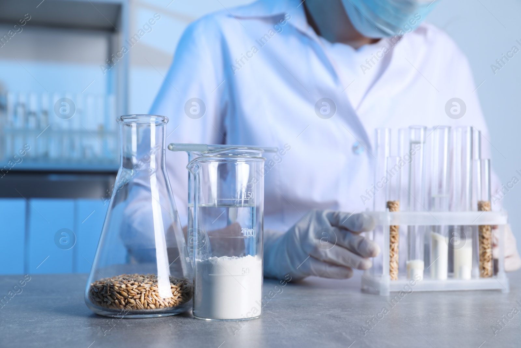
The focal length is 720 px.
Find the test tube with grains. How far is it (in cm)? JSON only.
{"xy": [393, 207], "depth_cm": 66.1}
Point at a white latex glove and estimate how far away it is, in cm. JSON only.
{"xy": [320, 247], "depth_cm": 72.2}
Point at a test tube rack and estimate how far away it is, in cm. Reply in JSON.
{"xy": [428, 283], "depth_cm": 65.8}
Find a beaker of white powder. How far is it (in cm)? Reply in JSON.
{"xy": [228, 236], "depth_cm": 53.2}
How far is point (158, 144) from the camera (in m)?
0.56
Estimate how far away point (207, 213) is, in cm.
53.7
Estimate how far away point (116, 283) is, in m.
0.53
